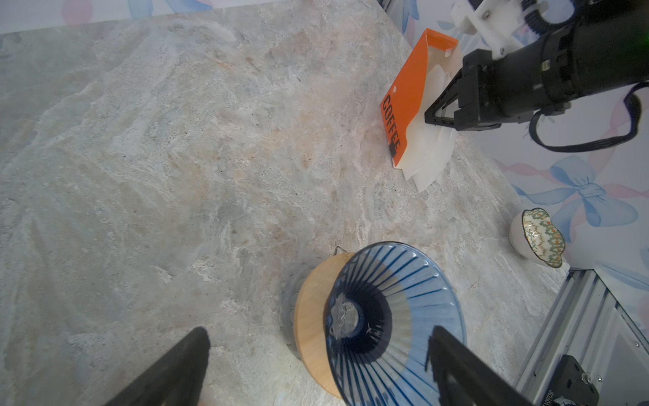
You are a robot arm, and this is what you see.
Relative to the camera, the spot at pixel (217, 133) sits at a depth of 31 cm.
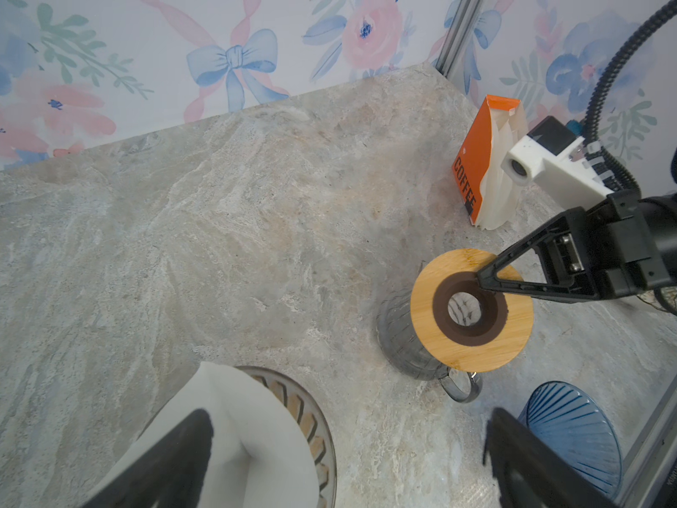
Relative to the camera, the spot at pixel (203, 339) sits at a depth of 33 cm.
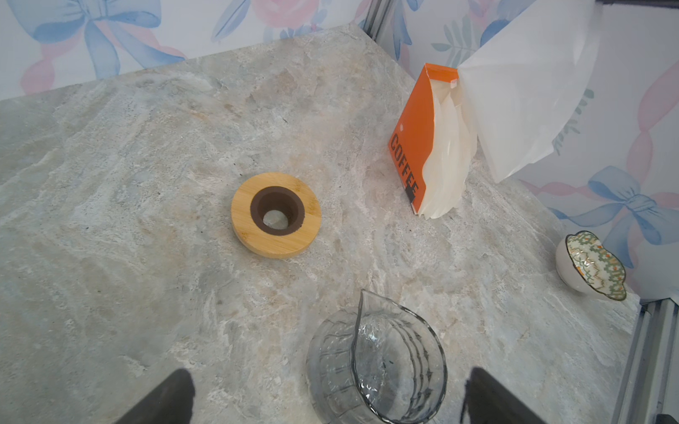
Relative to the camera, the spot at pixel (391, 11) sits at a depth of 63 cm.
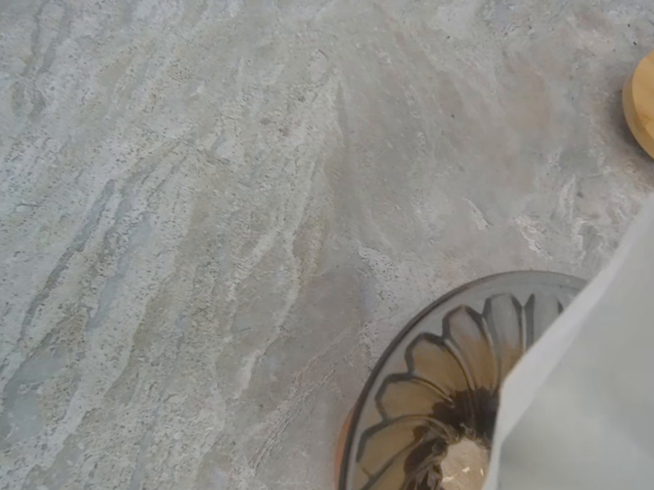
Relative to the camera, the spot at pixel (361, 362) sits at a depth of 28 cm.
